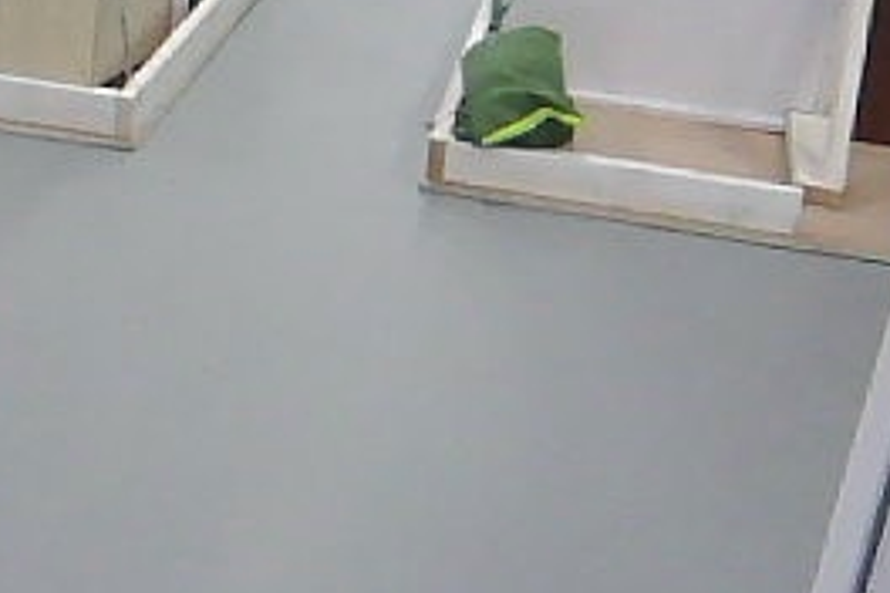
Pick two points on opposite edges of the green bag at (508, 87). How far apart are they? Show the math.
Real span ≈ 16.8 cm
Edges: (463, 87), (564, 87)
Span in the image = 564 - 463 = 101 px
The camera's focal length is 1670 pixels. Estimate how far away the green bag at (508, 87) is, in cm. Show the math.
Distance from the camera = focal length · real span / span in the image = 1670 · 16.8 / 101 = 277.8 cm
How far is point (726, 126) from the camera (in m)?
3.141
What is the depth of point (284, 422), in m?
2.084
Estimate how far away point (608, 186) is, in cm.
275.8
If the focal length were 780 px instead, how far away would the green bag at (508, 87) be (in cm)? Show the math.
Distance from the camera = focal length · real span / span in the image = 780 · 16.8 / 101 = 129.7 cm
